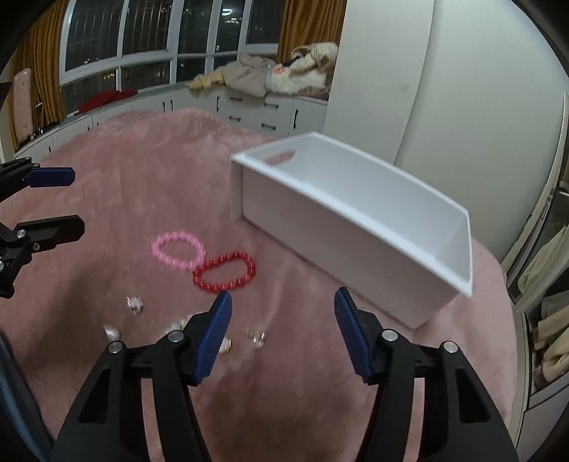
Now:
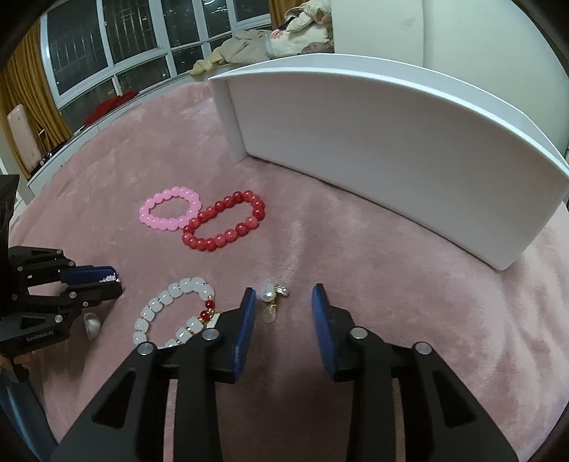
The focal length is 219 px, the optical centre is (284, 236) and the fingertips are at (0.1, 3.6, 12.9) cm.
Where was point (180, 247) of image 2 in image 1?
[190, 286]
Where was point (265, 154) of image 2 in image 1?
[258, 223]
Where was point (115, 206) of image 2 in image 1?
[125, 232]
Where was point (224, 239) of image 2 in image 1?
[226, 287]
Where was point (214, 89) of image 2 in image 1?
[231, 165]
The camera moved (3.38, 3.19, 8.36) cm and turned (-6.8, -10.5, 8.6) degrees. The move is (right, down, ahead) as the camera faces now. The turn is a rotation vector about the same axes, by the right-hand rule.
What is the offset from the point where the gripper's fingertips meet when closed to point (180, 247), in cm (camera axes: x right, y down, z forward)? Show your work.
Match in image 1: (190, 286)
Lens distortion: small
With the camera's turn undone = (190, 286) rotated by (6.8, 10.5, -8.6) degrees = (242, 267)
Parallax in x = 242 - 180 = 62 px
Pixels from centre = 242 - 284 = -42 px
Depth = (focal length × move right - pixels from centre × move ahead) / parallax = (219 × 3.38 - (-42) × 8.36) / 62 = (740.22 - (-351.12)) / 62 = 1091.34 / 62 = 17.6 cm
Right of the camera ≈ -9.1 cm
Down from the camera ≈ 1.0 cm
Offset = (right, down, depth) - fingertips = (-9.1, 1.0, 17.6) - (0.1, 3.6, 12.9) = (-9.2, -2.6, 4.7) cm
Between the fingers? no
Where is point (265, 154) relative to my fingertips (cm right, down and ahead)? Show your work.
Match in image 1: (258, 223)
Lens distortion: too large to triangulate
Depth ≈ 21.0 cm
Right of the camera ≈ -1.9 cm
Down from the camera ≈ -8.2 cm
Offset = (right, down, depth) - fingertips = (-1.9, -8.2, 21.0) - (0.1, 3.6, 12.9) = (-2.0, -11.8, 8.1) cm
Between the fingers? no
